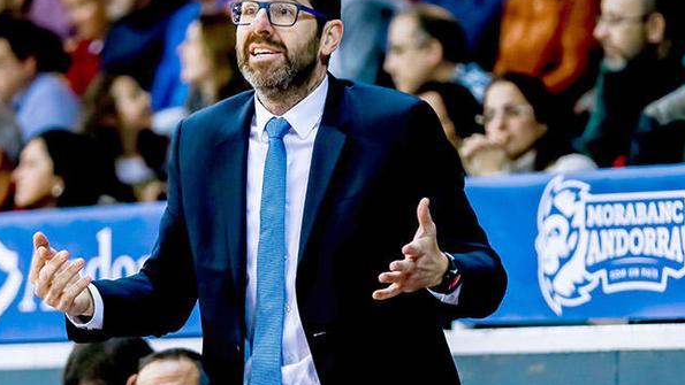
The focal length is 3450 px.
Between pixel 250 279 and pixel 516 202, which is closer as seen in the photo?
pixel 250 279

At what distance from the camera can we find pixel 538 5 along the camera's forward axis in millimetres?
14382

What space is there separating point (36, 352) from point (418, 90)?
2.36 metres

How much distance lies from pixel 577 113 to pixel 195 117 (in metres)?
6.15

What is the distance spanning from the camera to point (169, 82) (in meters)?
16.9

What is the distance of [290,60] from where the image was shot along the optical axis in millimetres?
7153

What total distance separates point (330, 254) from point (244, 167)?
36cm

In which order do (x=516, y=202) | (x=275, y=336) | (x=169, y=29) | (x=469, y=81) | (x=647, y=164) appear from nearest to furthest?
(x=275, y=336) < (x=516, y=202) < (x=647, y=164) < (x=469, y=81) < (x=169, y=29)

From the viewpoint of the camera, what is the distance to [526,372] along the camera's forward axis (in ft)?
32.7

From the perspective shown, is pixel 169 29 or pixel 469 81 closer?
pixel 469 81

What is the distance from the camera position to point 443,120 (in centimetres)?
1385

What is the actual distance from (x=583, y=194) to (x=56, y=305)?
3.19 meters

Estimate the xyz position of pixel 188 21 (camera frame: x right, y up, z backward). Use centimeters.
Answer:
(-76, 84, -1688)

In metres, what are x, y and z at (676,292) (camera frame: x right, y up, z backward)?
(0.93, -0.28, -9.60)

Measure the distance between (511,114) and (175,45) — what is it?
152 inches

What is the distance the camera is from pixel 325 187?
712 centimetres

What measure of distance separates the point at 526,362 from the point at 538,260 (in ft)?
1.10

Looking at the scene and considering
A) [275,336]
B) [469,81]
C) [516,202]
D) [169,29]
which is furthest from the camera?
[169,29]

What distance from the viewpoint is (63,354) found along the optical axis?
12.3 m

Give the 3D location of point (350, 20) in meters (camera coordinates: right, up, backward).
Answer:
(0.04, 0.77, -15.45)

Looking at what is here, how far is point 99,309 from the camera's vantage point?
7.16 metres

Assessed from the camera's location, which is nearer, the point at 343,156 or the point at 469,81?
the point at 343,156

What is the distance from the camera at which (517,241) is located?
33.6 feet
